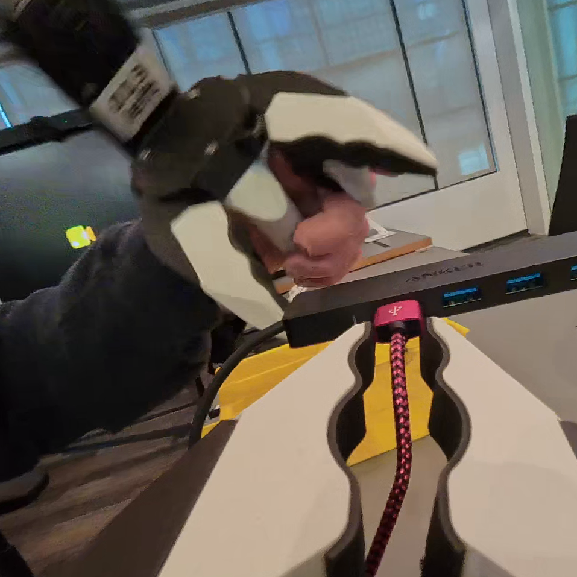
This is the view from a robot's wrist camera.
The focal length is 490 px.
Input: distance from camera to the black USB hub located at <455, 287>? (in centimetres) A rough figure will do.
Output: About 15 centimetres.
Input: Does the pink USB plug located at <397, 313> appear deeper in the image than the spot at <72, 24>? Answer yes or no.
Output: No.
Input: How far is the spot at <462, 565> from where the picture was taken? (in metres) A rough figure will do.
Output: About 0.06 metres.
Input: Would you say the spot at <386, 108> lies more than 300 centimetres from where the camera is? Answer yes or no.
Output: Yes.
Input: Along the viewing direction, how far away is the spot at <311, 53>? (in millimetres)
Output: About 5221 millimetres.
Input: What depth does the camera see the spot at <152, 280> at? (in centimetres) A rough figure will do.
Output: About 37 centimetres.
